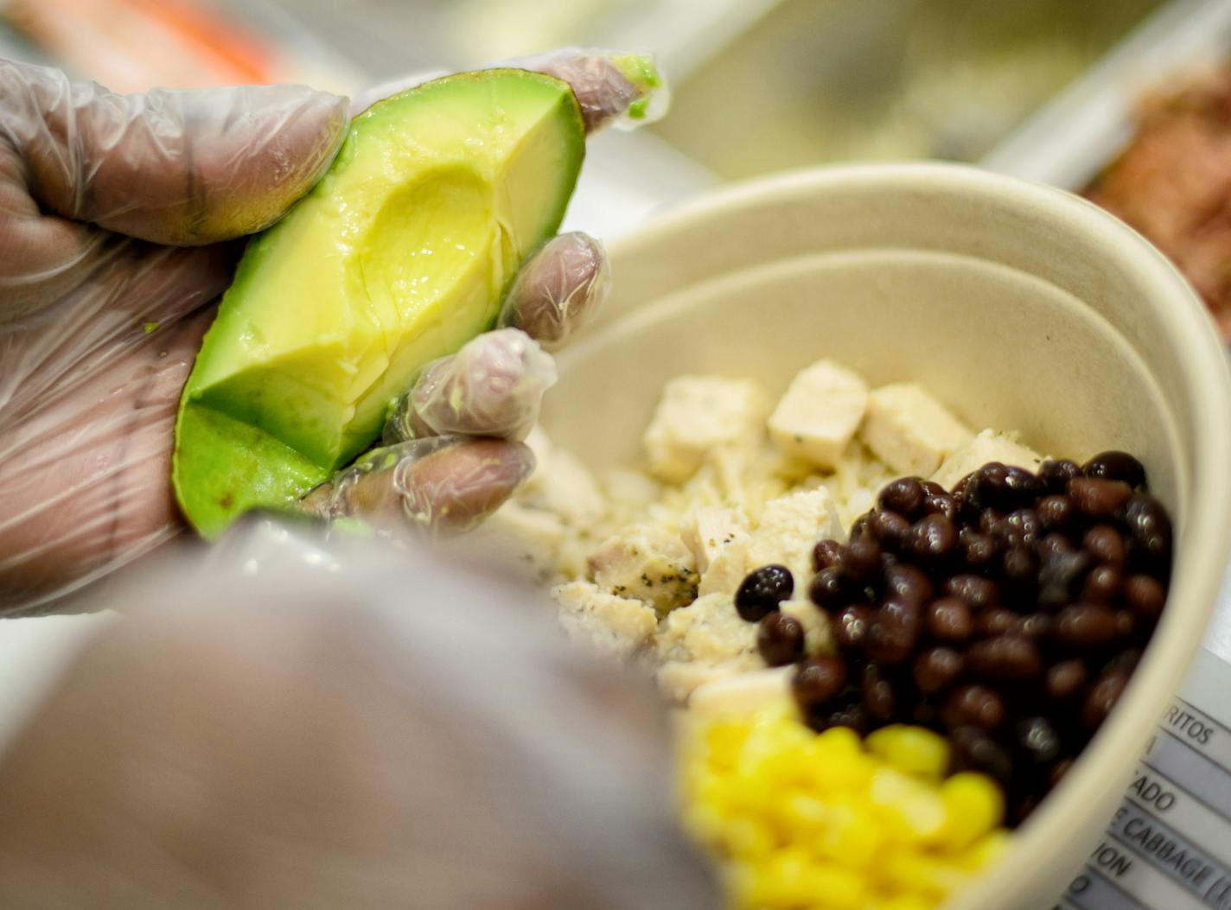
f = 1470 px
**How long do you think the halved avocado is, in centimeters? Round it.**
around 9 centimetres

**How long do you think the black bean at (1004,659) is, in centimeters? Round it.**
around 1 centimetre

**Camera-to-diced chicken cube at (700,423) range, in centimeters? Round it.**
The depth is 29 centimetres.

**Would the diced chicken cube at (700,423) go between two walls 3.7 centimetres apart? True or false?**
true

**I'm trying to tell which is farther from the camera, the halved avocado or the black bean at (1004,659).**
The halved avocado is deeper.

